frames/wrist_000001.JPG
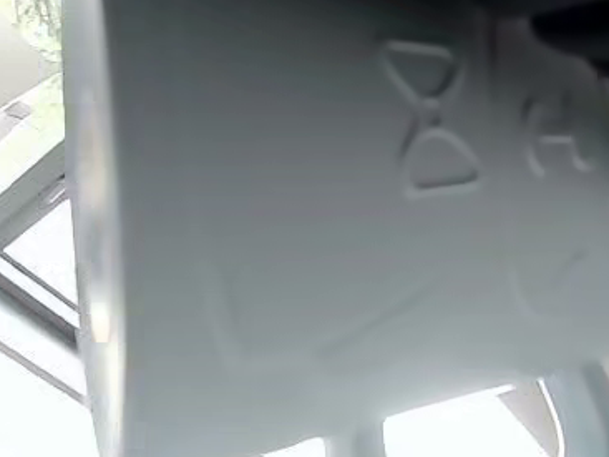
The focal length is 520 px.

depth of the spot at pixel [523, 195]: 6.6 cm
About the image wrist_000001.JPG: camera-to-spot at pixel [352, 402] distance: 6.5 cm
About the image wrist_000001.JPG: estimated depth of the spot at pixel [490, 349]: 7.0 cm
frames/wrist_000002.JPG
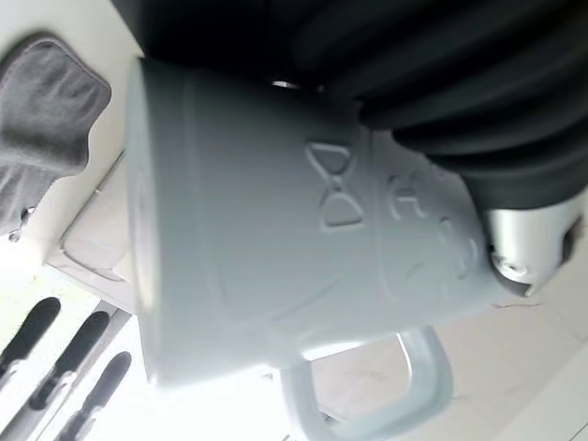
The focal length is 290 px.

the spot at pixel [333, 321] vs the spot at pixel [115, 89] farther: The spot at pixel [115, 89]
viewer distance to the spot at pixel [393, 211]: 6.8 cm
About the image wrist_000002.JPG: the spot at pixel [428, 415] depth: 7.7 cm
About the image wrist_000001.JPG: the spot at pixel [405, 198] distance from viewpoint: 6.0 cm
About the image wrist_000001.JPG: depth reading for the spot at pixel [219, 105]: 5.4 cm
